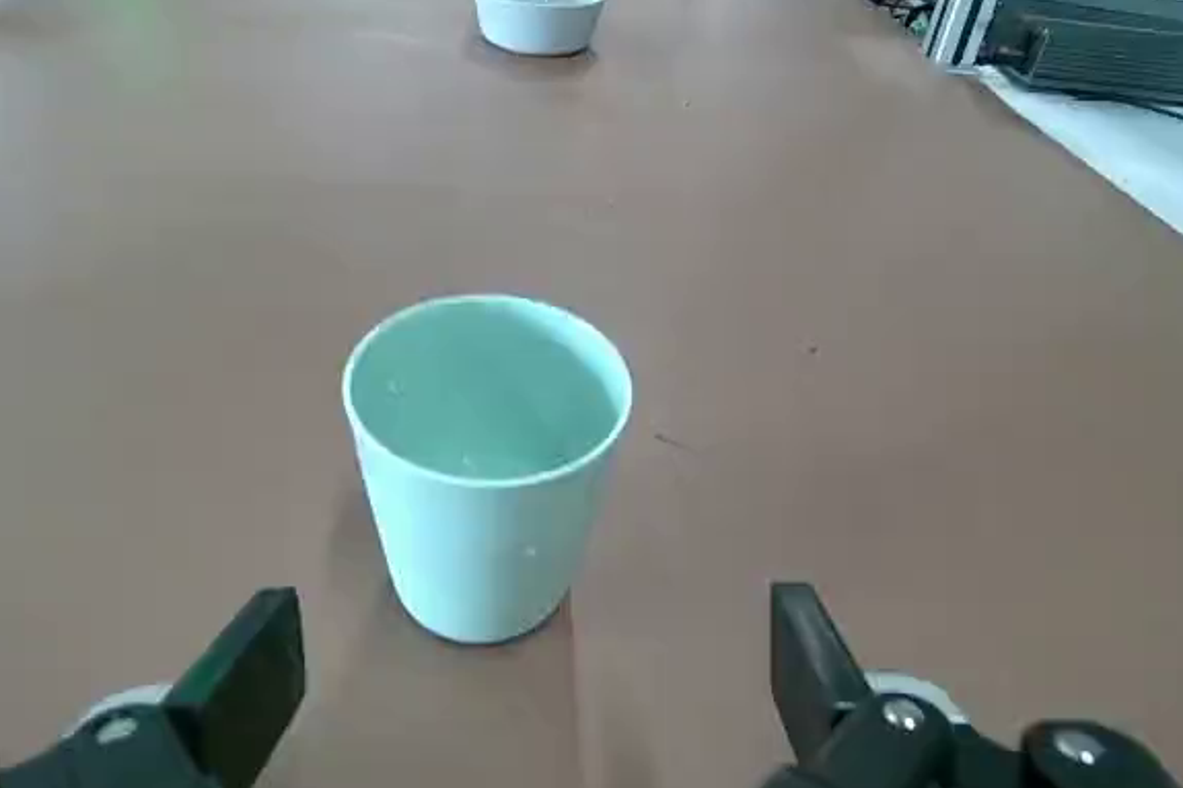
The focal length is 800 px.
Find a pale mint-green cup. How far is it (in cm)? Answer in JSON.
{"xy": [486, 404], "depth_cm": 25.9}
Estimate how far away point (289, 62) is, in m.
0.616
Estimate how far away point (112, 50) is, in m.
0.601
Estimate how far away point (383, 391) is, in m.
0.230
